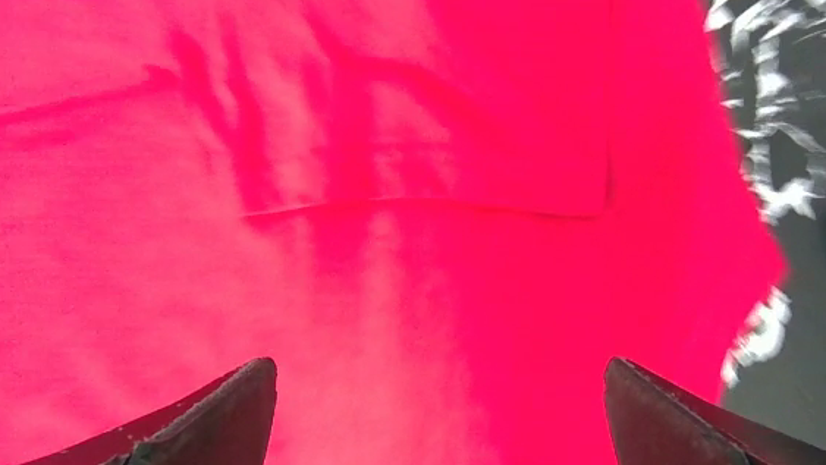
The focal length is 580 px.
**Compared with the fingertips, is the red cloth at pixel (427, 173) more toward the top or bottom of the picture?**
The red cloth at pixel (427, 173) is closer to the top edge than the fingertips.

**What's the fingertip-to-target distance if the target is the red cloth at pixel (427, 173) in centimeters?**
It measures 10.8 cm.

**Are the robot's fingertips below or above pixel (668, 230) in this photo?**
The robot's fingertips appear below pixel (668, 230) in the photo.

